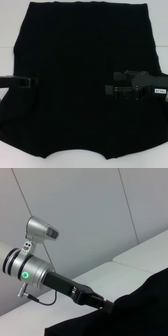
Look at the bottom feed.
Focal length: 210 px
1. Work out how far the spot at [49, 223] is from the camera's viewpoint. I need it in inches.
About 32.4 in.
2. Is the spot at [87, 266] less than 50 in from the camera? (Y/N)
Y
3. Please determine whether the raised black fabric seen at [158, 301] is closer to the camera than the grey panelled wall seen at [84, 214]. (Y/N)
Y
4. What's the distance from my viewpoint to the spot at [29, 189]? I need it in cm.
Depth: 77.6 cm.
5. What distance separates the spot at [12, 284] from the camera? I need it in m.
0.815 m or so.
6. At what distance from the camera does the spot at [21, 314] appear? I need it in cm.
That's 67.5 cm.
